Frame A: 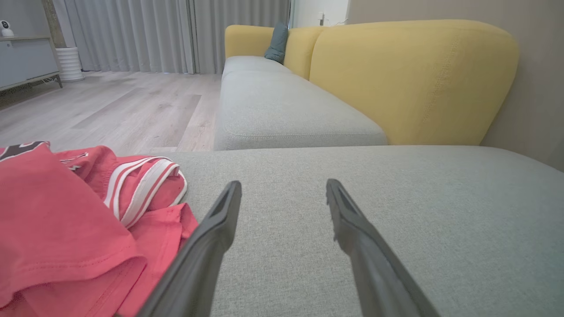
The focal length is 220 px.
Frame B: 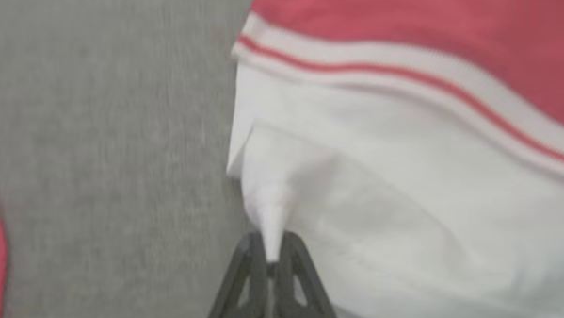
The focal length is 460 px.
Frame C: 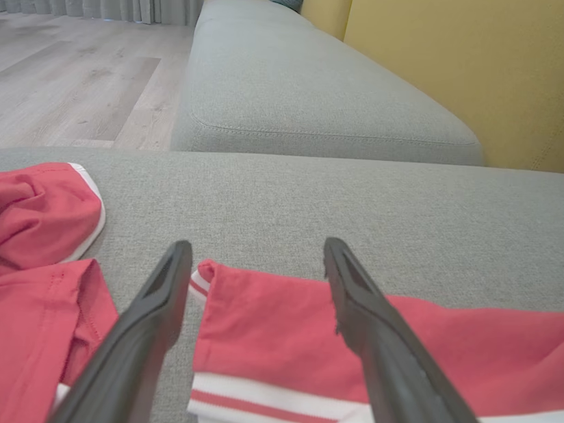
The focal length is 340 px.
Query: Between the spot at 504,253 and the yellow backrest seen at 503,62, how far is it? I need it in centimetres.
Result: 56.6
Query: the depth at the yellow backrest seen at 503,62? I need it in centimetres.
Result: 66.3
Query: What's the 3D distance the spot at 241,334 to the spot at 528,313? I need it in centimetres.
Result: 15.2
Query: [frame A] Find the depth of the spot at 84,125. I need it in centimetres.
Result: 139.8
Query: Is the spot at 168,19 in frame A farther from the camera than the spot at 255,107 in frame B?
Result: Yes.
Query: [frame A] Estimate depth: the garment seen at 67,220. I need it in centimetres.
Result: 18.2
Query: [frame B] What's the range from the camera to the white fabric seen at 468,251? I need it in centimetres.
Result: 11.8
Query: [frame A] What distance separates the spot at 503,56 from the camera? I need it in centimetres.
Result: 57.0
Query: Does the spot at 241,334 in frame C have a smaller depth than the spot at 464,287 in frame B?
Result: No.
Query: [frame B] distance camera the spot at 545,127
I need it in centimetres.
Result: 14.7
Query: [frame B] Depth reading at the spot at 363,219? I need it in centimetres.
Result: 11.7
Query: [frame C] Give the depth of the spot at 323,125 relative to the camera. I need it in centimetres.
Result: 56.1
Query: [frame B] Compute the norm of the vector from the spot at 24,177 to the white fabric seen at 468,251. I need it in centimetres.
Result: 12.4
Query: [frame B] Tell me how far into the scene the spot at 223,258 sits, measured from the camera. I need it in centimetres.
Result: 12.3
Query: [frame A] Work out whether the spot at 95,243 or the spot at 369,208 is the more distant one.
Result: spot at 369,208
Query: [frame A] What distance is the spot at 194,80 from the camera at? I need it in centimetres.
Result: 287.6
